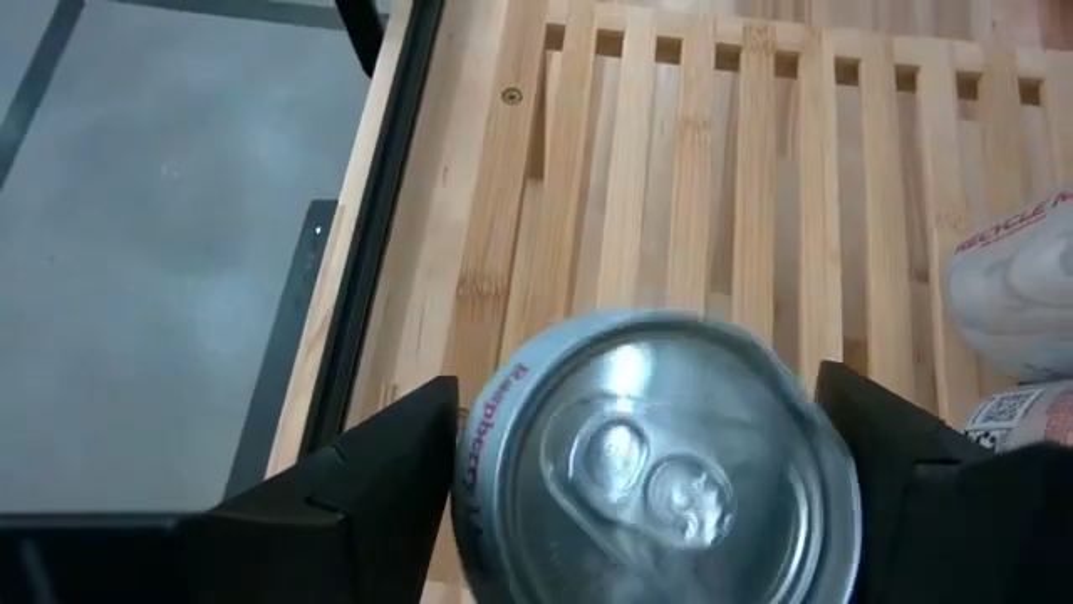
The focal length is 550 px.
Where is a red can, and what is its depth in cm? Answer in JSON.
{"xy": [653, 462], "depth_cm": 7.9}
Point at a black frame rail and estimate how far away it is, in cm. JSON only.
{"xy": [362, 218], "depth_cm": 39.0}
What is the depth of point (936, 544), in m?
0.062
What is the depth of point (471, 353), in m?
0.207
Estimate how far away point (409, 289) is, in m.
0.391
